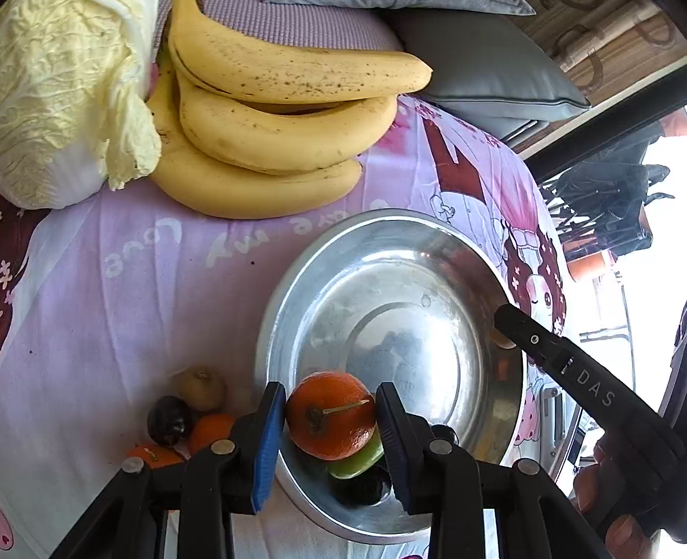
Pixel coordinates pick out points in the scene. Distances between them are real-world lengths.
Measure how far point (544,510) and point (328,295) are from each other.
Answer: Point (544,510) and point (328,295) sit about 171 mm from each other.
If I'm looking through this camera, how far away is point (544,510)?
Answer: The distance from the camera to point (544,510) is 46 mm.
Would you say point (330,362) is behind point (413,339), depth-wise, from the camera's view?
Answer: Nope
